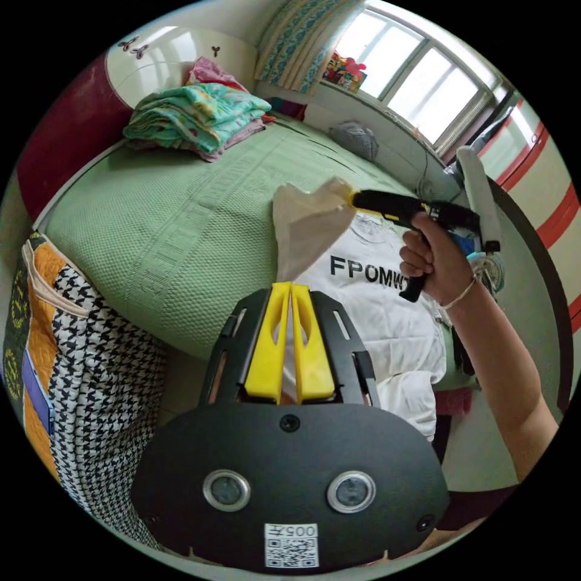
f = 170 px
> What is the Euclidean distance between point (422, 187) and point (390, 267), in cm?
145.9
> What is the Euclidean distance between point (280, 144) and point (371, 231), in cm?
55.0
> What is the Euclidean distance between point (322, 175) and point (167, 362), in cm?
89.2
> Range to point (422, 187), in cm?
109.8
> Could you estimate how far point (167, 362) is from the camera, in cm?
50.1
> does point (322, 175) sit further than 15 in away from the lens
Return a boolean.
True
